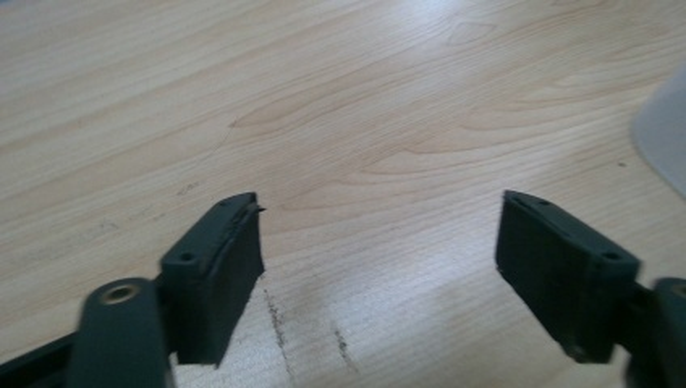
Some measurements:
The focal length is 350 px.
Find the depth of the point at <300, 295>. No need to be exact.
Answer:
The depth is 14 cm.
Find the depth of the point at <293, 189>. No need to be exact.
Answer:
The depth is 16 cm.
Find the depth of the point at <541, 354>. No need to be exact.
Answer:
The depth is 12 cm.
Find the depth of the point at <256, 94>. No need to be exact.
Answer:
The depth is 19 cm.
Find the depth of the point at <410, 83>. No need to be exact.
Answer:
The depth is 18 cm.
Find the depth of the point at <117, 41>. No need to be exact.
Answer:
The depth is 22 cm.
